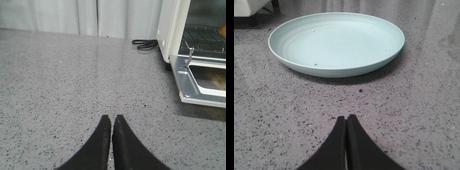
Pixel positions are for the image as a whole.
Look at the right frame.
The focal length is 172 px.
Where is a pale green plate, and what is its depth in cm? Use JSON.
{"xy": [336, 42], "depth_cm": 29.6}
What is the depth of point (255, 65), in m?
0.245
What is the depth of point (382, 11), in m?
0.445
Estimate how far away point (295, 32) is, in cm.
30.7
